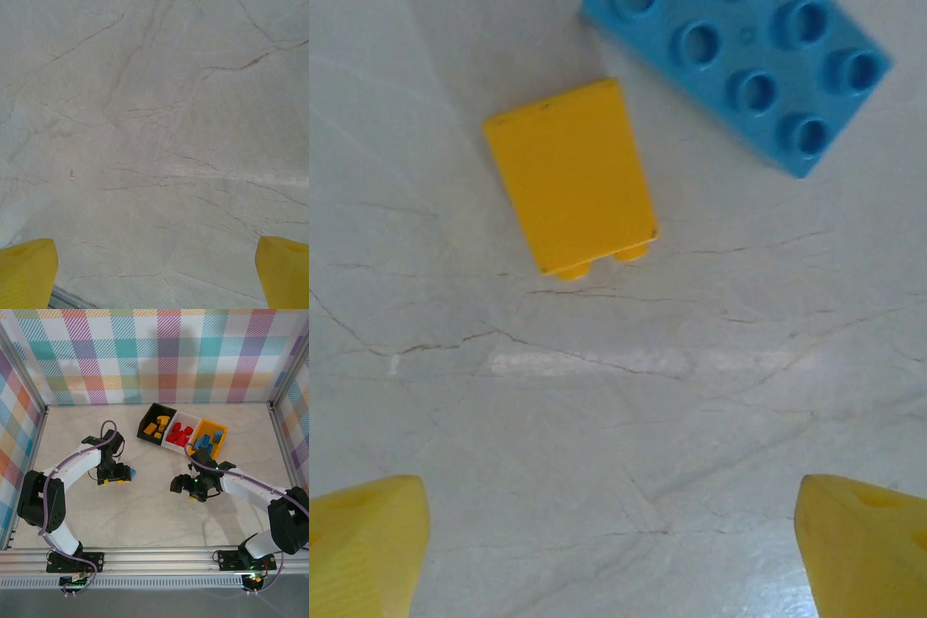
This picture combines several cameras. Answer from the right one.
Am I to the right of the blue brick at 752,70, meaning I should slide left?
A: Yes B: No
B: No
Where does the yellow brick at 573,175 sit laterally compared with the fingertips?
0.9 centimetres left
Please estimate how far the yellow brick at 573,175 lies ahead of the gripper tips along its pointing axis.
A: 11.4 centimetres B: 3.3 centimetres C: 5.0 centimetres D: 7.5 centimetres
C: 5.0 centimetres
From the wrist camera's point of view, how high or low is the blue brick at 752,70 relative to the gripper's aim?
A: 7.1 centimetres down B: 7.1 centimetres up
B: 7.1 centimetres up
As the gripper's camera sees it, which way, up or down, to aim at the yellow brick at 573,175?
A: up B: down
A: up
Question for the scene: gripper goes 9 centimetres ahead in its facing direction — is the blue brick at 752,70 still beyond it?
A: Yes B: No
B: No
